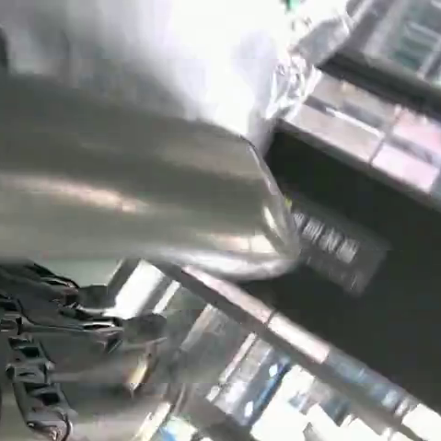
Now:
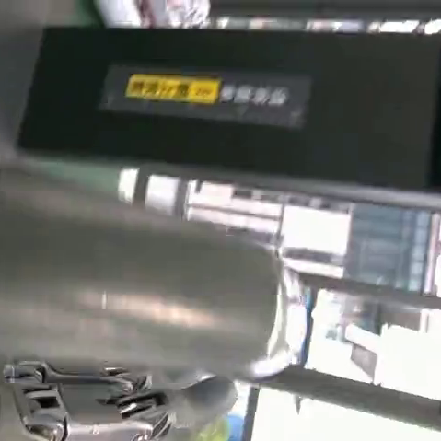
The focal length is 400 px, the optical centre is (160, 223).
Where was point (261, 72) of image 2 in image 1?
[340, 214]
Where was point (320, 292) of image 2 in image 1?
[295, 366]
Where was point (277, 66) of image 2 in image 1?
[360, 216]
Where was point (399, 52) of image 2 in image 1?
out of view
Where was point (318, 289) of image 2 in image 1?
[294, 363]
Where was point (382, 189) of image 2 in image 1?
[417, 405]
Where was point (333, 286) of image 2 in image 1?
[310, 367]
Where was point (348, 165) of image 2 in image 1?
[391, 361]
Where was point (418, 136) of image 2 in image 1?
out of view
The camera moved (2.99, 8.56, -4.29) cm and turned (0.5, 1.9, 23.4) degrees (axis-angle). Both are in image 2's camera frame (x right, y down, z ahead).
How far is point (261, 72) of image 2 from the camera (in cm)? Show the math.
Same point in image 1: (340, 214)
Lens distortion: small
With the camera's turn undone = (340, 214) rotated by (-0.5, -1.9, -23.4) degrees = (307, 150)
Disparity in y = 150 - 72 = 78 px
Pixels from centre = 150 - 223 = -73 px
Depth = (focal length * move down - pixels from centre * move ahead) / disparity = (400 * 8.56 - (-73) * (-4.29)) / 78 = (3424 - 313.17) / 78 = 3110.83 / 78 = 39.9 cm
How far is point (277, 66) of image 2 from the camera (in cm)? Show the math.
Same point in image 1: (360, 216)
Lens distortion: small
With the camera's turn undone = (360, 216) rotated by (-0.5, -1.9, -23.4) degrees = (326, 145)
Disparity in y = 145 - 66 = 79 px
Pixels from centre = 145 - 223 = -78 px
Depth = (focal length * move down - pixels from centre * move ahead) / disparity = (400 * 8.56 - (-78) * (-4.29)) / 79 = (3424 - 334.62) / 79 = 3089.38 / 79 = 39.1 cm
